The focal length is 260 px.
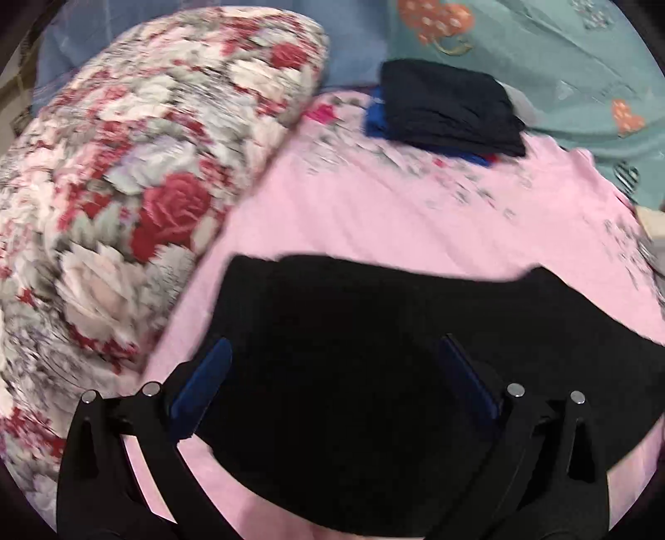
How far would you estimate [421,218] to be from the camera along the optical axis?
25.2cm

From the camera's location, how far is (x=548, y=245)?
0.244 m

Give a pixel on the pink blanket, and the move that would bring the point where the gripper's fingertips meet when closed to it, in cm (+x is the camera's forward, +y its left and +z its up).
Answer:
[374, 208], offset (12.5, -4.4, 9.2)

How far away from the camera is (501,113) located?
252mm

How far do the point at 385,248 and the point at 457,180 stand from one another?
15.7 centimetres

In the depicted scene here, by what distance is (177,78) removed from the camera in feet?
0.579

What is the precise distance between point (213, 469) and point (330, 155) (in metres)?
0.335

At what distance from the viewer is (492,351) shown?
0.155 meters

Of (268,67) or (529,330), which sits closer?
(529,330)

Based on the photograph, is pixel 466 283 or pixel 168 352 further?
pixel 466 283

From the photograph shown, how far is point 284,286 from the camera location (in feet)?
0.564

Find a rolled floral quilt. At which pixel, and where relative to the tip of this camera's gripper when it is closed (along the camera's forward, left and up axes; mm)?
[125,187], offset (-4, 141, 87)

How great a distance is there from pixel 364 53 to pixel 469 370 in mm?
500

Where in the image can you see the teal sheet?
[561, 62]

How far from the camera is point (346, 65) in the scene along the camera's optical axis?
366 mm

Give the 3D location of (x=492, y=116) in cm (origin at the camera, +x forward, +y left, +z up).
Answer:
(25.5, -21.9, 20.2)

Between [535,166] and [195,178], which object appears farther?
[535,166]

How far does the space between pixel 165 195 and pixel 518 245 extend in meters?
0.348

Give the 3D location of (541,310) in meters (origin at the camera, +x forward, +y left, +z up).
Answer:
(0.170, -0.187, -0.041)

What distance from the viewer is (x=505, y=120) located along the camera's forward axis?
254mm
